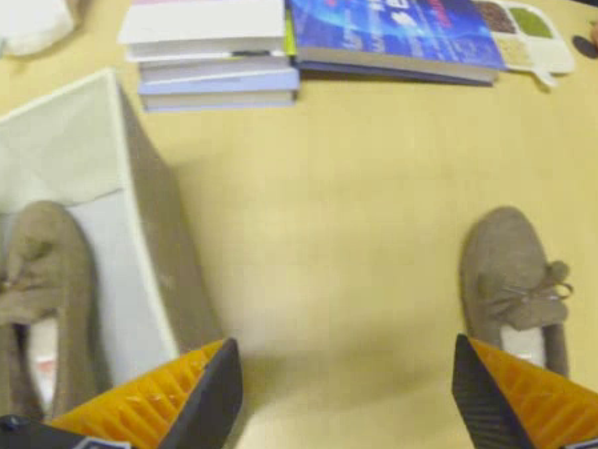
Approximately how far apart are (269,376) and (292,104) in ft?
1.010

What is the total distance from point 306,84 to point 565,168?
0.320 meters

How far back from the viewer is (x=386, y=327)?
351 mm

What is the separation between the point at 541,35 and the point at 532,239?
409 mm

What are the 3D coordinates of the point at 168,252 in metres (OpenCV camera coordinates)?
(-0.080, 0.020, 0.258)

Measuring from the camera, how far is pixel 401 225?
0.395 metres

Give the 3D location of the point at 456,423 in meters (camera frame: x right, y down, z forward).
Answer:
(0.124, 0.196, 0.317)

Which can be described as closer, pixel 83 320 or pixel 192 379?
pixel 192 379

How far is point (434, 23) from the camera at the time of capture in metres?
0.449

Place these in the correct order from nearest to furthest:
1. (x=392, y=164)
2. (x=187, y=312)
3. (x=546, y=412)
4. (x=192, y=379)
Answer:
(x=546, y=412) → (x=192, y=379) → (x=187, y=312) → (x=392, y=164)

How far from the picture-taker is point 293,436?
0.309 m

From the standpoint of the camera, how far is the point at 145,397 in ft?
0.359

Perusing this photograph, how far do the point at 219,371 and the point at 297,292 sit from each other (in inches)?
9.24

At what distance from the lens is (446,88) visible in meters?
0.473

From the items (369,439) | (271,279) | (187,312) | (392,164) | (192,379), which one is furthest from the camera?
(392,164)

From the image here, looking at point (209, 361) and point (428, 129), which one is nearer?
point (209, 361)

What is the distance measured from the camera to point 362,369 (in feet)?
1.099

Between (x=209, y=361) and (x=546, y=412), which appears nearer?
(x=546, y=412)

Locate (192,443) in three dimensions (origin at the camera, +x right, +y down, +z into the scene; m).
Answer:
(-0.029, 0.064, 0.096)

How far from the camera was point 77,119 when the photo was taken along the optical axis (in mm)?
265

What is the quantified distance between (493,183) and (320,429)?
0.320 meters

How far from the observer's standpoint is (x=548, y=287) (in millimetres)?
300

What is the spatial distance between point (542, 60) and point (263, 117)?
15.39 inches
